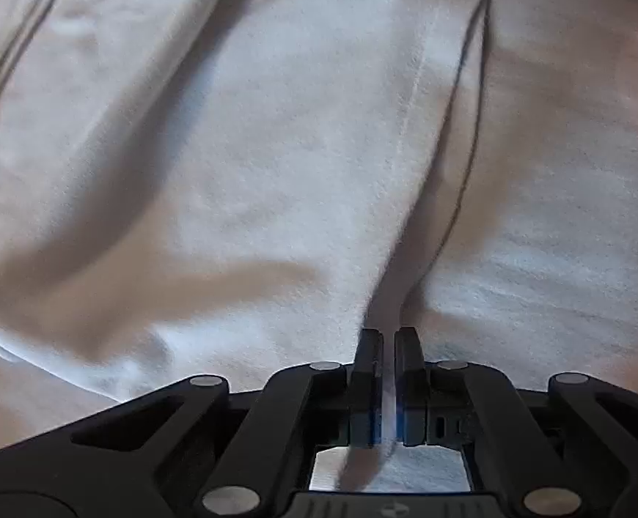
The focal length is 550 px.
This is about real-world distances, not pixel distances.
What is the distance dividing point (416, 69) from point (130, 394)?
0.17m

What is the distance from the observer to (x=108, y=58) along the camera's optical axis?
0.27 meters

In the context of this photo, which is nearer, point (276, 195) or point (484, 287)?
point (484, 287)

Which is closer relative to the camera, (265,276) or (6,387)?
(265,276)

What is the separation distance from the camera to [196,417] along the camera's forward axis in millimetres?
87

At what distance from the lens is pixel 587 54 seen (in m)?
0.19

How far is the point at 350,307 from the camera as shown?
0.583 feet

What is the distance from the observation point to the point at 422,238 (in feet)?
0.60

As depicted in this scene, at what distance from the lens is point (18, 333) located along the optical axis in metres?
0.19

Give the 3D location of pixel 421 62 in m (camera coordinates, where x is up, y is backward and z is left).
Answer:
(0.076, -0.198, -0.039)

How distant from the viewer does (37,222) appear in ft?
0.65

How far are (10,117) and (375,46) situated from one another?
0.762 feet

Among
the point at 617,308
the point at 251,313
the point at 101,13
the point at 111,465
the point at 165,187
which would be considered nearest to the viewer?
the point at 111,465

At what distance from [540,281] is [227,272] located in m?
0.11

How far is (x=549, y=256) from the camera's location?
0.17 m

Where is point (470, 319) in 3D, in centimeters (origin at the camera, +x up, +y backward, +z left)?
(-2.0, -17.1, -4.9)

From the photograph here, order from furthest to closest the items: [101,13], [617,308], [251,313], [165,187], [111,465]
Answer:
[101,13]
[165,187]
[251,313]
[617,308]
[111,465]

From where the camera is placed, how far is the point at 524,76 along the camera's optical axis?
7.48 inches

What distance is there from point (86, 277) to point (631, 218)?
0.21 meters

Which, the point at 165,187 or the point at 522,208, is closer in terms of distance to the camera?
the point at 522,208

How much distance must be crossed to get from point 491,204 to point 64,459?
0.15 metres

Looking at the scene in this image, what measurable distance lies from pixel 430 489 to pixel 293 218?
105 millimetres

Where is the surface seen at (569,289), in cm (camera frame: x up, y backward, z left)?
(-1.1, -16.4, -8.1)
